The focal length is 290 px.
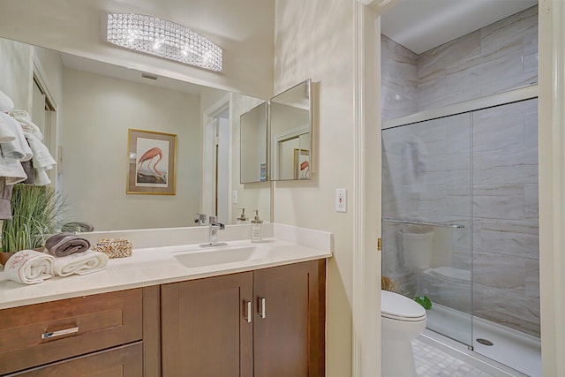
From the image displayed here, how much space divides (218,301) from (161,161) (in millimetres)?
885

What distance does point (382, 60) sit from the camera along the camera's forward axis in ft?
8.94

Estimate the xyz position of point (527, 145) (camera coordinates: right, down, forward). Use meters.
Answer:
(2.01, -0.35, 2.35)

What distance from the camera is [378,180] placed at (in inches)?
53.7

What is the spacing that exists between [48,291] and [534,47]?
3394mm

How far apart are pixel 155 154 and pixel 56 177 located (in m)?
0.46

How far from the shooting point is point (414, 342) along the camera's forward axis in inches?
91.4

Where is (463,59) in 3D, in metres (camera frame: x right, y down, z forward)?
(1.71, -1.22, 2.71)

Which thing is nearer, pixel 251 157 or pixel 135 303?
pixel 135 303

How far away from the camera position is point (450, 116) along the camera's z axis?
2.57m

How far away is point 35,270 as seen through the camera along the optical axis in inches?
36.1

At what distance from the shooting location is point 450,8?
2.28 metres

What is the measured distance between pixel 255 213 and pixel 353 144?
85 cm

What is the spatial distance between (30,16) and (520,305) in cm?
368

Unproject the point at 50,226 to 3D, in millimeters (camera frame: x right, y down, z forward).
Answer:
(-976, 160, 1205)

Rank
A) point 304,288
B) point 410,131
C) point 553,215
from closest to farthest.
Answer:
point 553,215
point 304,288
point 410,131

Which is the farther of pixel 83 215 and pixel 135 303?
pixel 83 215

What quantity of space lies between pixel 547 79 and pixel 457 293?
2.34 metres

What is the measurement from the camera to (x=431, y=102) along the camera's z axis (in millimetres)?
2955

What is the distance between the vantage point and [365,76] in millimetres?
1341

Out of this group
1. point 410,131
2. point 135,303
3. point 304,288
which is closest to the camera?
point 135,303

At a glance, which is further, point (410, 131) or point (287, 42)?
point (410, 131)

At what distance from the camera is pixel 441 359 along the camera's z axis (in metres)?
2.04
